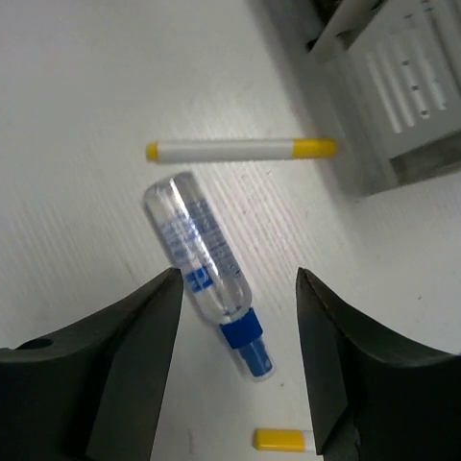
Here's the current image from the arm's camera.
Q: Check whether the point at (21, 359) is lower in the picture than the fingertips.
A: Yes.
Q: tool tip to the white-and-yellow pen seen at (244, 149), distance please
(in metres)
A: The separation between the fingertips and the white-and-yellow pen seen at (244, 149) measures 0.122 m.
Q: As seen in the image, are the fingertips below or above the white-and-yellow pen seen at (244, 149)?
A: In the image, the fingertips are below the white-and-yellow pen seen at (244, 149).
